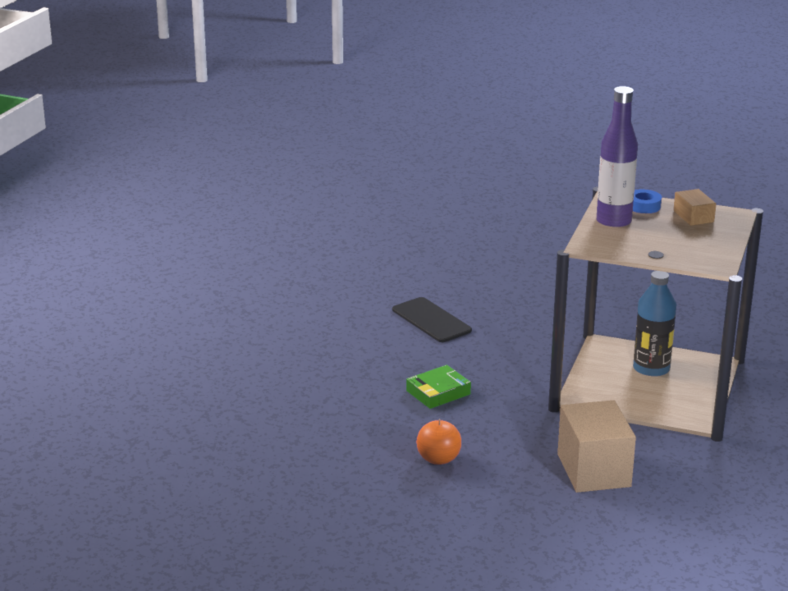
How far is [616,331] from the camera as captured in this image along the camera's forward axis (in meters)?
2.908

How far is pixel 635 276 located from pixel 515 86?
1090 millimetres

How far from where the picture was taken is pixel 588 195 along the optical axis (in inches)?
135.83

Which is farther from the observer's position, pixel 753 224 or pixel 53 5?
pixel 53 5

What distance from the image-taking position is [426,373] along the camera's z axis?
2.718 metres

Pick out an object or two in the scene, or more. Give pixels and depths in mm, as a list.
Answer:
- phone [432,319]: 2928 mm
- bottle [655,327]: 2705 mm

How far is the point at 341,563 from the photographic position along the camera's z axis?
228.9 centimetres

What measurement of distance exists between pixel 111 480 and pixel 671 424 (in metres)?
0.924

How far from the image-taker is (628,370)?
2.767m

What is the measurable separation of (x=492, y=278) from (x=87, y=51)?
5.608ft

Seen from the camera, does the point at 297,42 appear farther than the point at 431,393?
Yes

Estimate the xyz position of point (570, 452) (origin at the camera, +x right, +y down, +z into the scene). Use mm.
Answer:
(277, 248, 2466)

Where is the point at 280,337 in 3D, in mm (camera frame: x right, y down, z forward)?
(-209, 78, 2883)

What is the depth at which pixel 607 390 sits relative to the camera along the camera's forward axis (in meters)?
2.708

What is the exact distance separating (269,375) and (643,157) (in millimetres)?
1279

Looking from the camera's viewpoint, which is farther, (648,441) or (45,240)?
(45,240)

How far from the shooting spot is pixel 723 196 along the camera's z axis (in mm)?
3448

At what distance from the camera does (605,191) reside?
2.592 m
